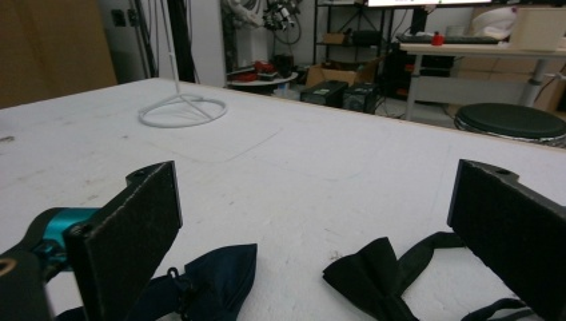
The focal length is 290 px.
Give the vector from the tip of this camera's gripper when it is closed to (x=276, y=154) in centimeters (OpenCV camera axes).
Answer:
(-1.6, -1.3, 22.1)

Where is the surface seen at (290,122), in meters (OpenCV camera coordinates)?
(0.010, -0.055, 0.424)

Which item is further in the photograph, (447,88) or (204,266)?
(447,88)

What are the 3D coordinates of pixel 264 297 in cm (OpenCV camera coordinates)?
(-1.1, 8.0, 16.8)

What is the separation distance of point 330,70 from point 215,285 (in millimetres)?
2679

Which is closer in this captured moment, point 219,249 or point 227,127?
point 219,249

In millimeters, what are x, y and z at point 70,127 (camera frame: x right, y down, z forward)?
(-310, -47, 418)

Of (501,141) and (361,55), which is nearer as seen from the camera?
(501,141)

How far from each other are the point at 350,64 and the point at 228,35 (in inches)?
49.31

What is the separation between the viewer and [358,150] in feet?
1.11

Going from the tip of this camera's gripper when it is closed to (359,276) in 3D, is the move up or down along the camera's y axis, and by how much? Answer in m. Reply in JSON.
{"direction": "down", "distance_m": 0.060}

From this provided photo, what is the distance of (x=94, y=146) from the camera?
360 millimetres

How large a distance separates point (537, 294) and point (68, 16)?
2.24m

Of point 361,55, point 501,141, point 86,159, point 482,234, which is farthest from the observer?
point 361,55

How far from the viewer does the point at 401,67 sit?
8.394 feet

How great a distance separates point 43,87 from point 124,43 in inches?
25.84

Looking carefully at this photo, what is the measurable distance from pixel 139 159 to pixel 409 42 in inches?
55.17

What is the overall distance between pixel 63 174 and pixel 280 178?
22.6cm

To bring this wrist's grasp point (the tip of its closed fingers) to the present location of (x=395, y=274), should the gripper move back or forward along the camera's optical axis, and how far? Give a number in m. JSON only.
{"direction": "forward", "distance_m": 0.047}

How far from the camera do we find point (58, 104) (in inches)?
20.67

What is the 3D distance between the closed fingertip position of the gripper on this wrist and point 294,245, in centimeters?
10.8

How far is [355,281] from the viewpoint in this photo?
0.17m

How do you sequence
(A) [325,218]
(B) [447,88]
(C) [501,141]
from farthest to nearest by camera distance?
(B) [447,88], (C) [501,141], (A) [325,218]

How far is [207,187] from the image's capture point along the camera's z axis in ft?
0.89

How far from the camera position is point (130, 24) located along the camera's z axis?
198.9 centimetres

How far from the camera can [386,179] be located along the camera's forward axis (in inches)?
11.07

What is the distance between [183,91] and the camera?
1.965 feet
